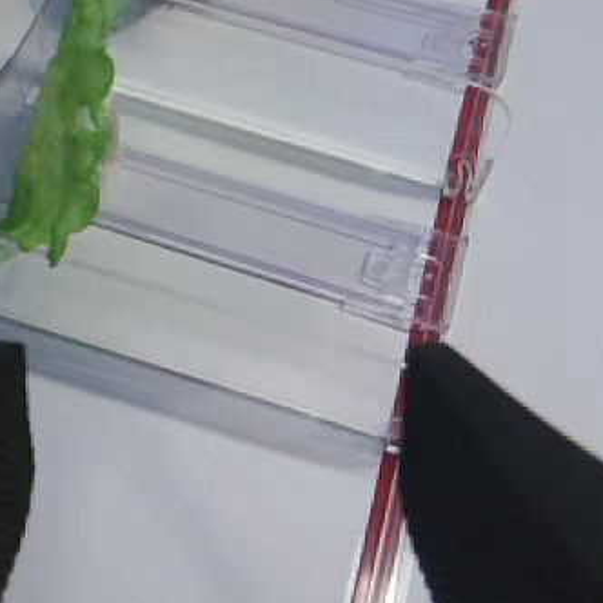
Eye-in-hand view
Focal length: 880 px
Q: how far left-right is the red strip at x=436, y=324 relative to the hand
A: Right 7.6cm.
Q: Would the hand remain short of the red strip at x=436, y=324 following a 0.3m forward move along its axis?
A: No.
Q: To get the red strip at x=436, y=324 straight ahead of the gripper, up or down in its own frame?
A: Down.
